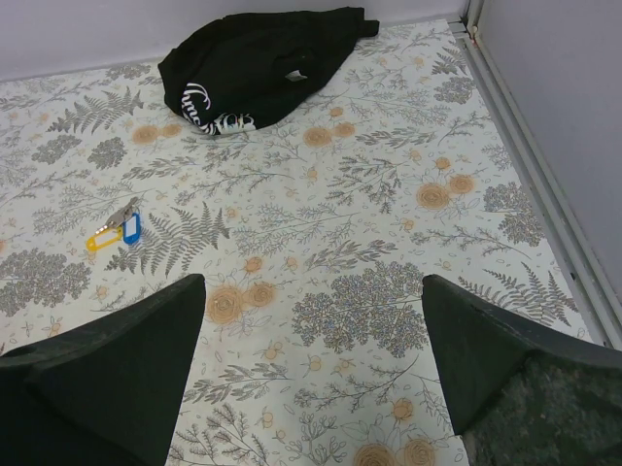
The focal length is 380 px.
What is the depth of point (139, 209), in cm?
49.9
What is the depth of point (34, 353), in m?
0.073
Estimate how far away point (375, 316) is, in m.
0.401
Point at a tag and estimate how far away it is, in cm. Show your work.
Pixel: (111, 235)
Edge pixels: (87, 246), (122, 230)
Apparent size = √((122 − 87)² + (246 − 230)²) = 38 px
Real size ≈ 4.8 cm
Distance = focal length × real size ÷ apparent size = 380 × 4.8 ÷ 38 = 48.0 cm
